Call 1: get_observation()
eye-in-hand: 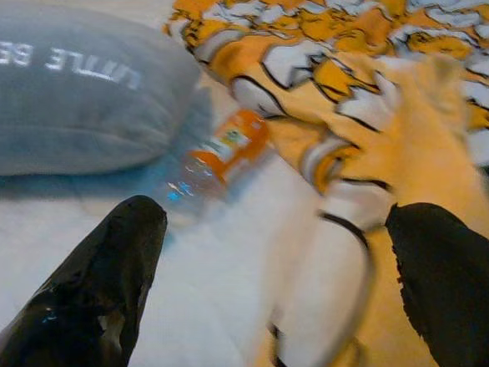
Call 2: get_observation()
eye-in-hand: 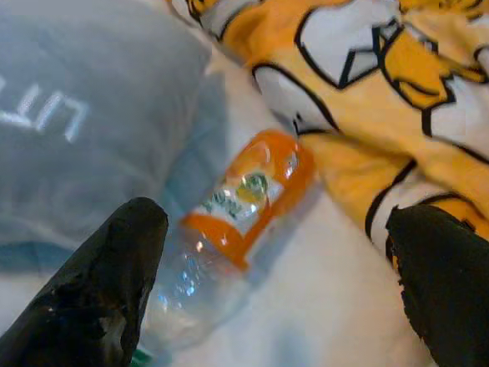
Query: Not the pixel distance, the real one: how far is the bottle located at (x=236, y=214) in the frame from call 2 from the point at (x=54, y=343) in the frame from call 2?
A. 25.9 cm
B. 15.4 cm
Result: B.
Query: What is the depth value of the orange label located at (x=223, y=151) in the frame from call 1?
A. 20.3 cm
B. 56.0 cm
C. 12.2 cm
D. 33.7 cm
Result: D.
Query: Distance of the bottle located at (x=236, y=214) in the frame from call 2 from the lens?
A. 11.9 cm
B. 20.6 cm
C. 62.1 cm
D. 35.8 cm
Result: B.
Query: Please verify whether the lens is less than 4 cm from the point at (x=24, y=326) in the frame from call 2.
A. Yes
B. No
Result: B.
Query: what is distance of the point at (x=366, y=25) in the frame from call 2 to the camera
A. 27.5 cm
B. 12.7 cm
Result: A.
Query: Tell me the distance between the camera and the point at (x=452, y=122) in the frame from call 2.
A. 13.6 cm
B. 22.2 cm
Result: B.
